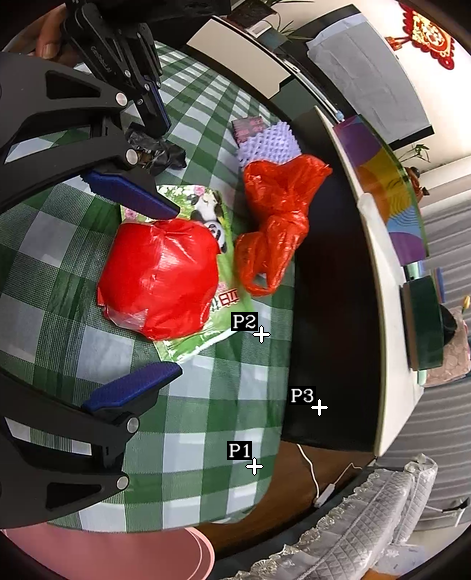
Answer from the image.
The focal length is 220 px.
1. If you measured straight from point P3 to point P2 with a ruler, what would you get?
86 mm
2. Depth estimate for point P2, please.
197 mm
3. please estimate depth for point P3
163 mm
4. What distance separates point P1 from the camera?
152 mm
